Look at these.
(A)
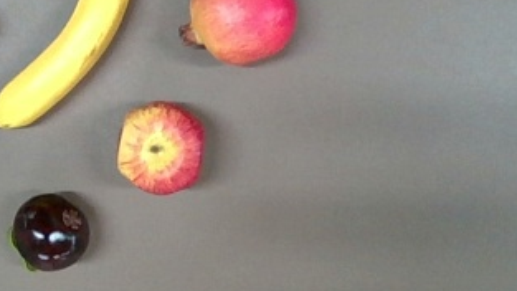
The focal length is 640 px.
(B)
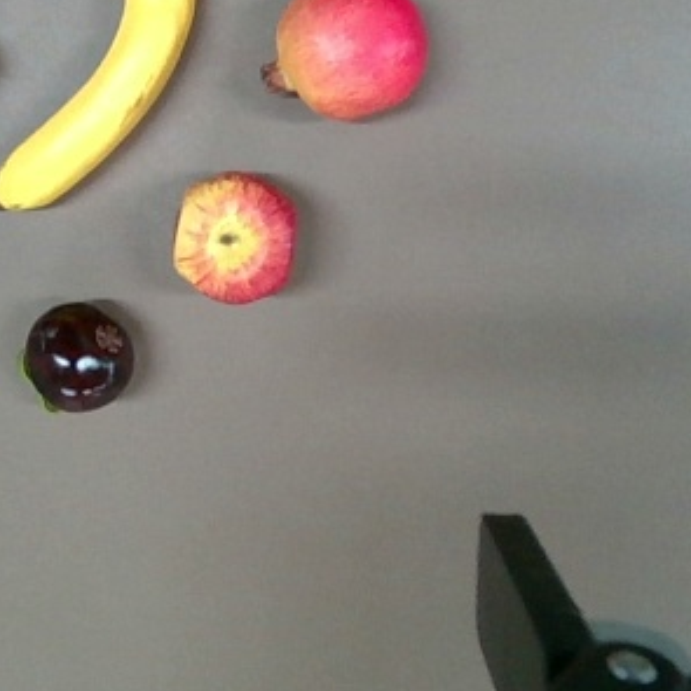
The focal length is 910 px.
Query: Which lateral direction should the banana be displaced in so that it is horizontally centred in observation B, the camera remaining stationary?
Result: right
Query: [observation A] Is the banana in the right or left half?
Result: left
